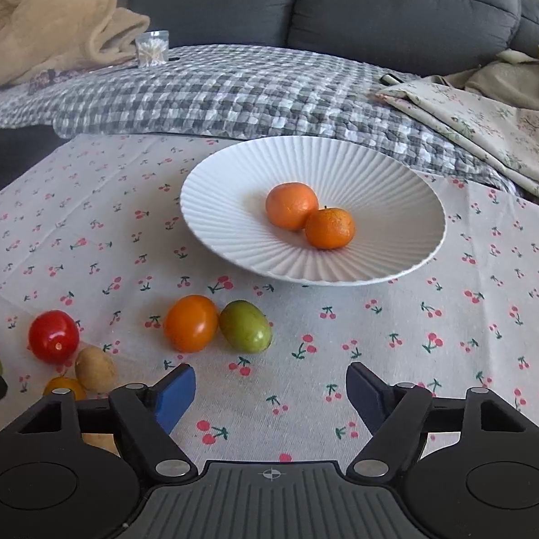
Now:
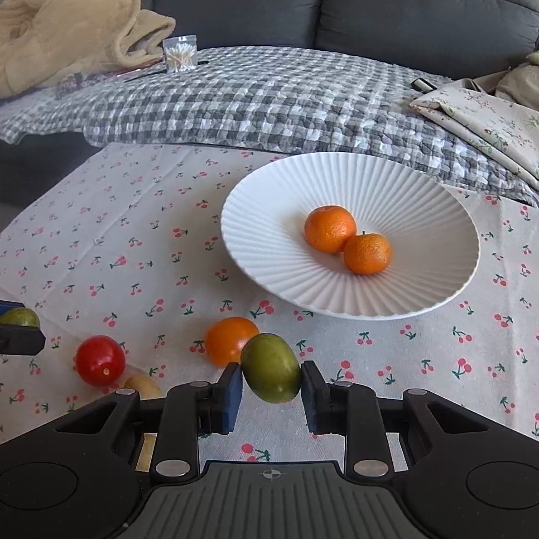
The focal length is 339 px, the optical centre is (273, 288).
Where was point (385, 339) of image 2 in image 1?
[349, 313]
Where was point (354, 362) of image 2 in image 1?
[317, 335]
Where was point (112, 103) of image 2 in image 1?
[82, 95]
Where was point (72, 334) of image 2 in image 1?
[28, 313]
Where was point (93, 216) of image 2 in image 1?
[57, 201]
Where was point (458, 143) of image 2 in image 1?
[425, 130]
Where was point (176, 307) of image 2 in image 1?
[134, 284]
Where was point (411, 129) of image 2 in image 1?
[377, 117]
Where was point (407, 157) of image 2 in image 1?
[372, 143]
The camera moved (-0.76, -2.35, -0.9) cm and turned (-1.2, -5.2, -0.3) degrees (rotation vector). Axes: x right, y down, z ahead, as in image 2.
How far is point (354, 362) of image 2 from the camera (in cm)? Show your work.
In image 1: (317, 335)
Lens distortion: small
Without the rotation = (317, 335) rotated by (1.2, 5.2, 0.3) degrees = (348, 329)
Shift in y = 329 - 362 = -33 px
Pixels from centre = 329 - 288 = 41 px
Depth = (focal length * move down - pixels from centre * move ahead) / shift = (339 * (-2.35) - 41 * (-0.9)) / (-33) = (-796.65 - (-36.9)) / (-33) = -759.75 / (-33) = 23.0 cm
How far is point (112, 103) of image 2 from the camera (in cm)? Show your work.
In image 1: (82, 95)
Lens distortion: too large to triangulate
Depth by eye ≈ 49.9 cm
